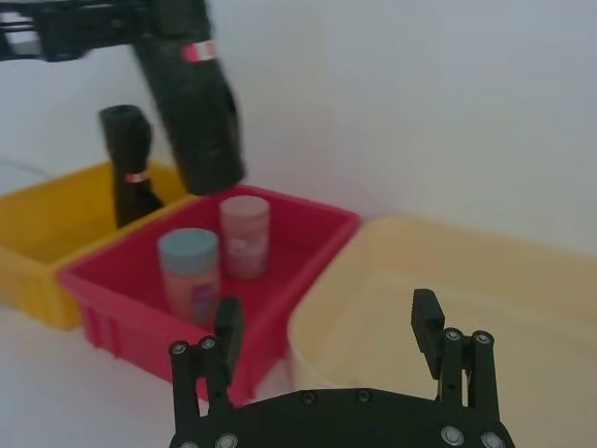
What is the true 3D distance from pixel (458, 93) to pixel (154, 25)? Roughly is fine. Write numbers in words.
Twenty-seven centimetres.

Along the viewing direction, how far away is pixel (458, 93)? Roughly is fine. Write numbers in words.
Thirty-seven centimetres.

Distance of pixel (154, 25) from the lens? Roughly is fine. Write numbers in words.
Twenty-one centimetres.

From the camera, how far is pixel (54, 139)? Roughly is fine. Write numbers in words.
Sixty-three centimetres.

Figure out the depth difference between pixel (118, 50) and the closer pixel (240, 326)
Roughly is fine. Write numbers in words.
Thirty-five centimetres.

I want to know how far pixel (103, 326) is from the camera. Roughly is fine. Write numbers in words.
Thirty-two centimetres.

Say how far pixel (118, 50) is from pixel (240, 326). Roughly is fine. Write numbers in words.
Forty-eight centimetres.

